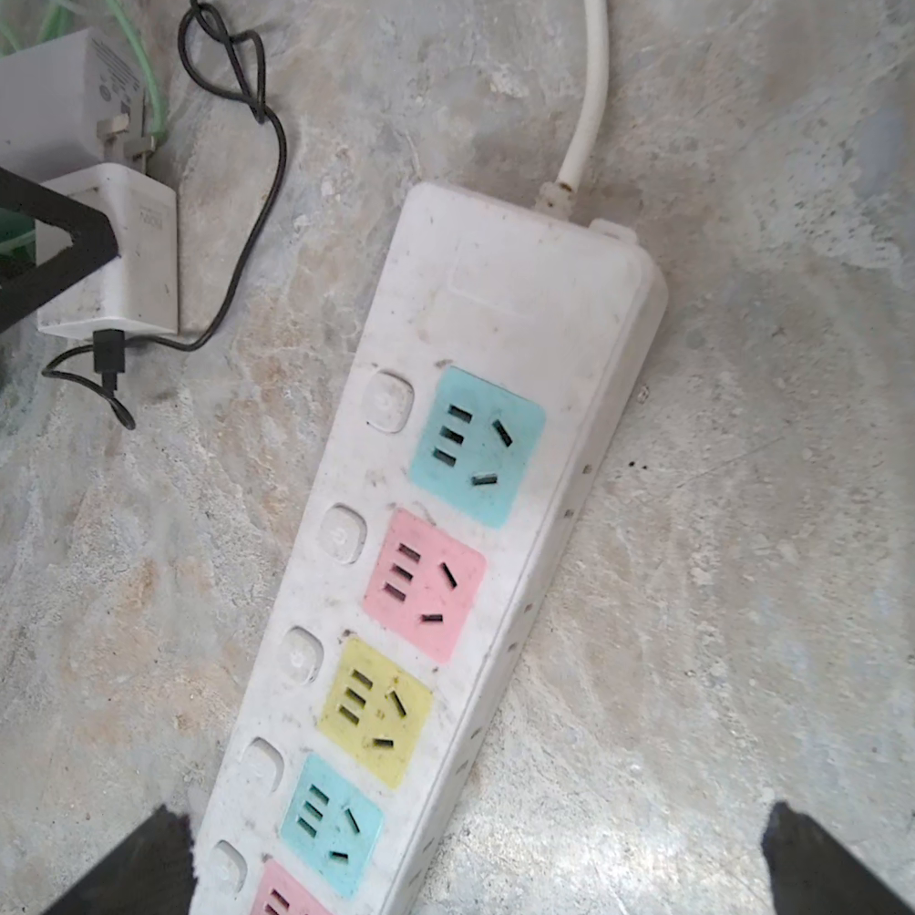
<question>After a 30 centimeters push forward along its pointing axis, is the end effector still shy of the white plug near column 134, row 241? Answer in JSON.</question>
<answer>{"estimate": false}</answer>
<question>After a 8.4 centimeters push forward along its pointing axis, is the end effector still shy of the white power strip near column 480, row 307? Answer in JSON.</question>
<answer>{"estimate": true}</answer>
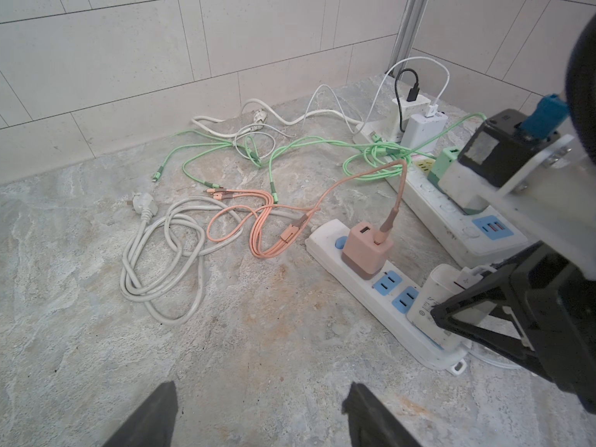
<question>After a 50 centimeters push forward along its pointing axis, is the end effector still shy of the large strip near column 435, row 217? Answer in JSON.</question>
<answer>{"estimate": false}</answer>
<question>After a 50 centimeters push forward along its pointing axis, is the end effector still shy of the small strip near column 322, row 240? Answer in JSON.</question>
<answer>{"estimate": false}</answer>
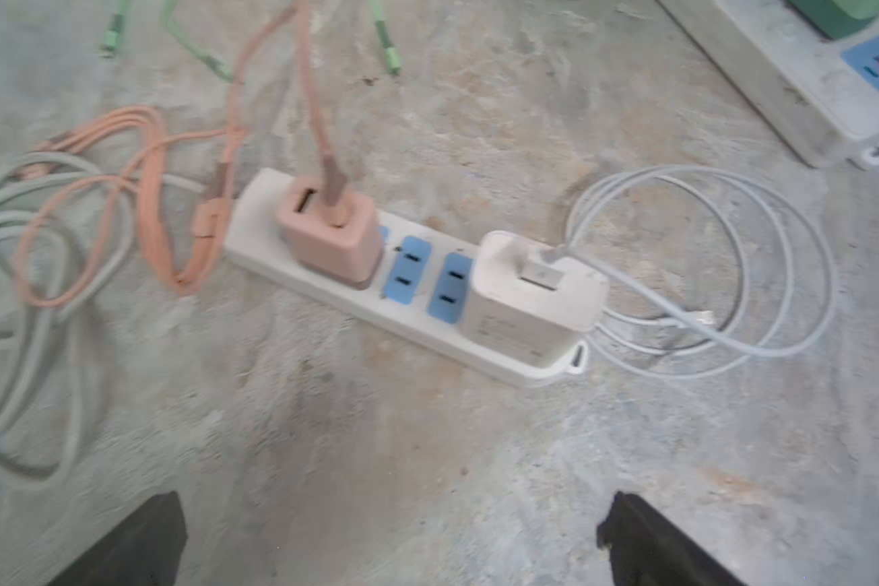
<question>After a 10 centimeters push forward along its pointing axis, is the end effector still shy of the small white power strip near column 260, row 247? Answer in JSON.</question>
<answer>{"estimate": true}</answer>
<question>After a 3.6 centimeters push forward along its pointing axis, is the end effector still shy of the white plug near column 533, row 296? Answer in JSON.</question>
<answer>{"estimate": true}</answer>
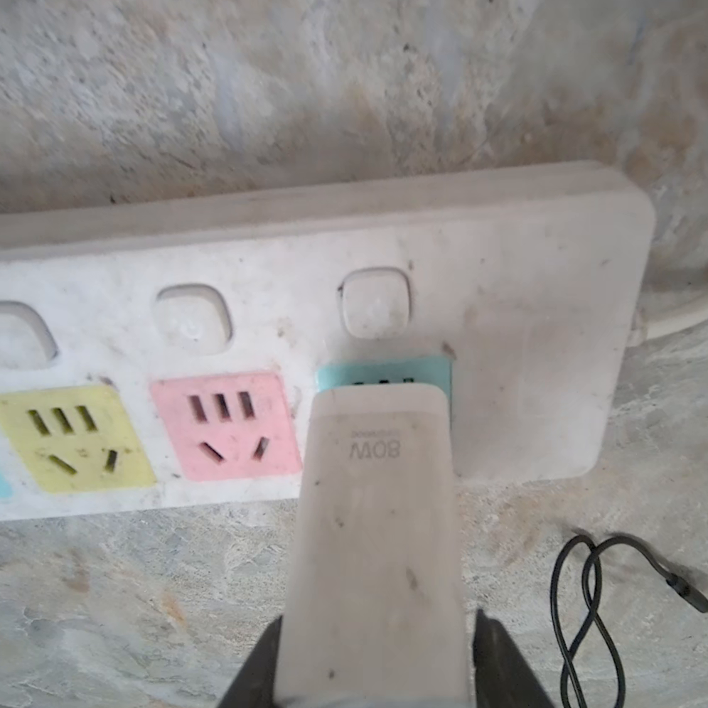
<question>After a 10 centimeters push forward along its pointing axis, is the end effector still shy of the colourful power strip near column 539, row 360? Answer in JSON.</question>
<answer>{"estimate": false}</answer>
